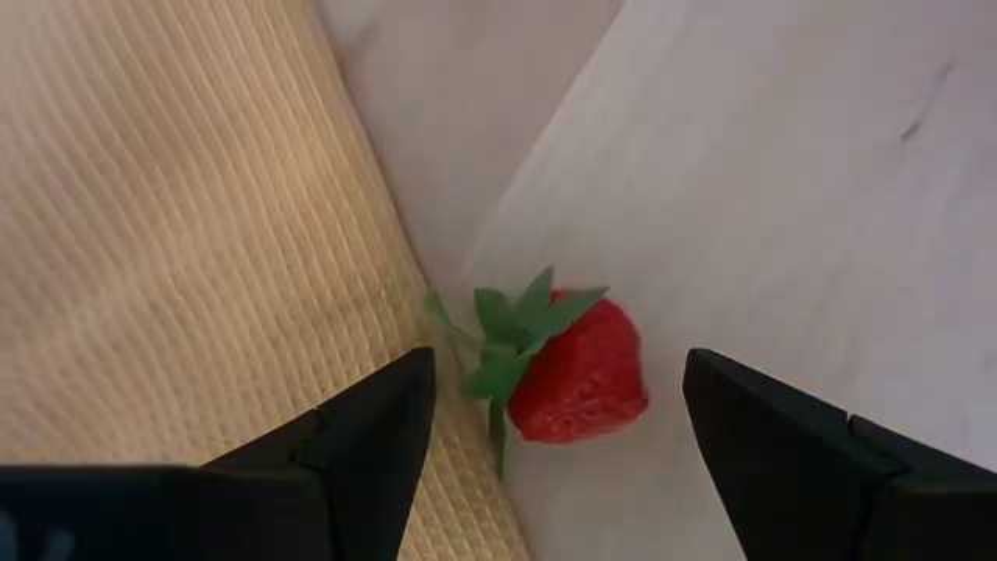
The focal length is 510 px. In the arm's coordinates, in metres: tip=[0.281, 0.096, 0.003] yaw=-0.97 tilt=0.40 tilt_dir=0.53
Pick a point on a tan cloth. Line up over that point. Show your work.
Tan cloth: at (172, 234)
Where the gripper would land: (549, 373)
Error right in the image ≈ -0.082 m
Error up in the image ≈ 0.031 m
Image right, in the arm's axes = (cos(yaw), sin(yaw)) = (cos(-0.97), sin(-0.97)) = (0.565, -0.825)
Image up, in the arm's axes = (-sin(yaw), cos(yaw)) = (0.825, 0.565)
Move = error right × image right + error up × image up = -0.082 × (0.565, -0.825) + 0.031 × (0.825, 0.565) = (-0.021, 0.085) m
Goal = tip + move = (0.281, 0.096) + (-0.021, 0.085) = (0.260, 0.181) m
Distance to move = √((-0.021)² + 0.085²) = 0.088 m
Lined up to begin with (within 0.02 m)? 0.088 ≥ 0.02, so no
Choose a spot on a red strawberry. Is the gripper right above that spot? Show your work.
Red strawberry: at (580, 374)
Where the gripper would land: (549, 373)
Error right in the image ≈ 0.006 m
Error up in the image ≈ 0.000 m
Image right, in the arm's axes = (cos(yaw), sin(yaw)) = (cos(-0.97), sin(-0.97)) = (0.565, -0.825)
Image up, in the arm's axes = (-sin(yaw), cos(yaw)) = (0.825, 0.565)
Move = error right × image right + error up × image up = 0.006 × (0.565, -0.825) + 0.000 × (0.825, 0.565) = (0.003, -0.005) m
Goal = tip + move = (0.281, 0.096) + (0.003, -0.005) = (0.284, 0.091) m
Distance to move = √(0.003² + (-0.005)²) = 0.006 m
Lined up (within 0.02 m)? 0.006 < 0.02, so yes
